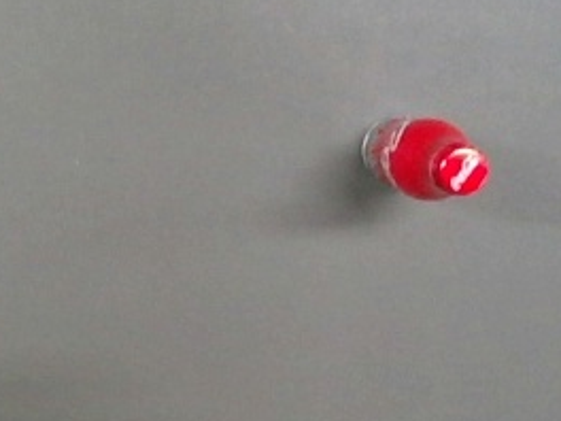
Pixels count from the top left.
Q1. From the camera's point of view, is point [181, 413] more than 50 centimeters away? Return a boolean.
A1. true

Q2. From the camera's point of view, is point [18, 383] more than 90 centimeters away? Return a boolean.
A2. false

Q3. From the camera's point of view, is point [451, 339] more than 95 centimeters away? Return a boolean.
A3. false

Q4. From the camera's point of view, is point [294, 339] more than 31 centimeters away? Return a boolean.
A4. true

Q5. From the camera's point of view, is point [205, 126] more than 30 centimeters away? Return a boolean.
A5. true

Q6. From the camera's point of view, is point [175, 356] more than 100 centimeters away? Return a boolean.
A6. false

